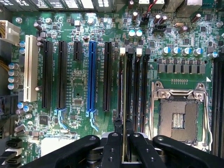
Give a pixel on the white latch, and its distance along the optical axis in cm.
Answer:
(122, 50), 16.7 cm

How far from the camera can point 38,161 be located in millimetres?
73

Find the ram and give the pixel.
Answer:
(123, 105)

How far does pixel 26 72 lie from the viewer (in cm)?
17.5

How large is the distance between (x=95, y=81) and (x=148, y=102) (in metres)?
0.08

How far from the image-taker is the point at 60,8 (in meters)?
0.18

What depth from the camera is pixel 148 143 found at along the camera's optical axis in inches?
4.05

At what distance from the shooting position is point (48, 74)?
184 mm

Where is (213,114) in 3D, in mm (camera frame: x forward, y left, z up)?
(180, -134, -38)

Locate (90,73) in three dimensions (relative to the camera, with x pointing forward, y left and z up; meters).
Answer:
(0.179, 0.028, 0.016)

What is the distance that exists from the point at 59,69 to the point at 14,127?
10.2cm

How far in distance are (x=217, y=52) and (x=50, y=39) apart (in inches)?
8.87

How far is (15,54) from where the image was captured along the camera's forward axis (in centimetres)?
19.1

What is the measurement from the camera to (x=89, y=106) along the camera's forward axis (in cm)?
17.8

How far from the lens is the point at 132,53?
0.17 metres

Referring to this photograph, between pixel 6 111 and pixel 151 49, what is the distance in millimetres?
203

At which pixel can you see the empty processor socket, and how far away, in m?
(180, 117), 0.182 m
